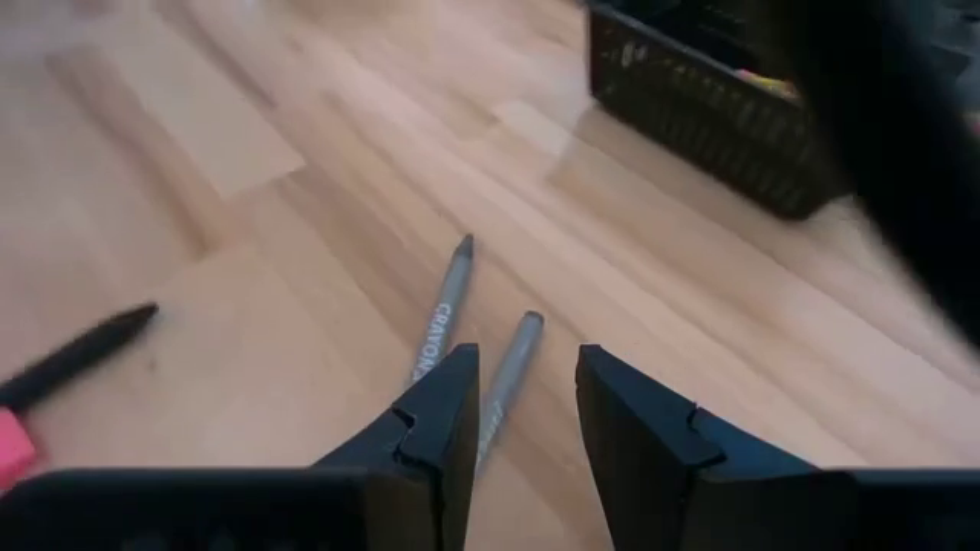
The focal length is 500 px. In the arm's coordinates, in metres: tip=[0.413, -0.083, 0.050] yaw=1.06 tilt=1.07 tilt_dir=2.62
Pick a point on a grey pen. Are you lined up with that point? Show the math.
Grey pen: pixel (434, 346)
Where the gripper would land if it went straight down: (517, 463)
Error right in the image ~ -0.027 m
Error up in the image ~ 0.039 m
Image right, in the arm's axes = (cos(yaw), sin(yaw)) = (cos(1.06), sin(1.06)) = (0.489, 0.872)
Image up, in the arm's axes = (-sin(yaw), cos(yaw)) = (-0.872, 0.489)
Move = error right * image right + error up * image up = -0.027 * (0.489, 0.872) + 0.039 * (-0.872, 0.489) = (-0.047, -0.004) m
Target = tip + move = (0.413, -0.083) + (-0.047, -0.004) = (0.366, -0.087) m
Length of the move = sqrt((-0.047)**2 + (-0.004)**2) = 0.047 m
Lined up (within 0.02 m)? 0.047 >= 0.02, so no
